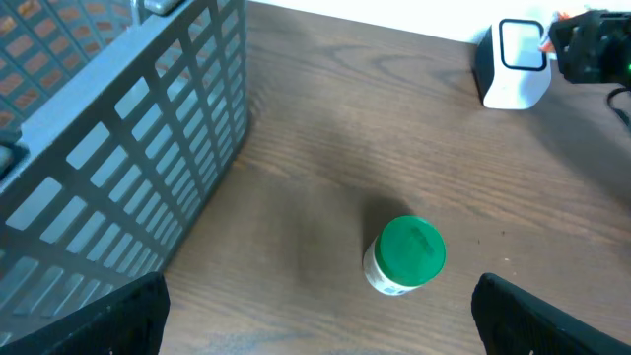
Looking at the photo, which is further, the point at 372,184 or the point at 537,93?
the point at 537,93

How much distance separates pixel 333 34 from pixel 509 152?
13.85 inches

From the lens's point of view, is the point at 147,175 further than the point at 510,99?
No

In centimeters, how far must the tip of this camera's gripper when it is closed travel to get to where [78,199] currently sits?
15.5

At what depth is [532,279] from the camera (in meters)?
0.39

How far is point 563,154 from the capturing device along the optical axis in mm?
483

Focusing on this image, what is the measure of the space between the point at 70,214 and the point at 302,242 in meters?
0.25

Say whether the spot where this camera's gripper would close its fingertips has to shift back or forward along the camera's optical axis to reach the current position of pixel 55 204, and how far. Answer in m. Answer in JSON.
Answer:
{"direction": "forward", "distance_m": 0.062}

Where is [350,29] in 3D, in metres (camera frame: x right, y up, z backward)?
(0.059, 0.270, -0.580)

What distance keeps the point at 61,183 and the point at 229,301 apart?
0.24 m

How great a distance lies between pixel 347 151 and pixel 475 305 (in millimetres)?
370

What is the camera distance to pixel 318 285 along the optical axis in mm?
369

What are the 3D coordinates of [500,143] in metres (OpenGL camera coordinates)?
(0.277, 0.052, -0.484)

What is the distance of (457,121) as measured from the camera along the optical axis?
1.632 feet

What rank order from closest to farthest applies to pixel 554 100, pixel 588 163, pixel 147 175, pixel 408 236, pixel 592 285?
pixel 147 175
pixel 408 236
pixel 592 285
pixel 588 163
pixel 554 100

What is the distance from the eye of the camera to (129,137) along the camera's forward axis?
0.628 feet

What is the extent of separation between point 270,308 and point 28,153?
27.9cm

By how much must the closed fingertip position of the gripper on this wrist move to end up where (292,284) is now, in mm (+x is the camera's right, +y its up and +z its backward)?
(-29, -89, -273)

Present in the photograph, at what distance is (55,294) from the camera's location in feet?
0.61

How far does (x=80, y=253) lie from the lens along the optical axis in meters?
0.19

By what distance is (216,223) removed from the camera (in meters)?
0.40

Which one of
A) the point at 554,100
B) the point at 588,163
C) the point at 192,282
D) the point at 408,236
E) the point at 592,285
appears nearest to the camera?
the point at 408,236

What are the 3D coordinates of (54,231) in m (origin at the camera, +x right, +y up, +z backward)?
(-0.139, -0.028, -0.167)

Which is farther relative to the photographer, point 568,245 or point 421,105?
point 421,105

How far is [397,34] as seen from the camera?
0.58 meters

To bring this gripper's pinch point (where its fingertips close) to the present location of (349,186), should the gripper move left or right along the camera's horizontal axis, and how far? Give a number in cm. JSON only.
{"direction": "right", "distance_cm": 4.3}

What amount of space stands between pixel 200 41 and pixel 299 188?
0.777 ft
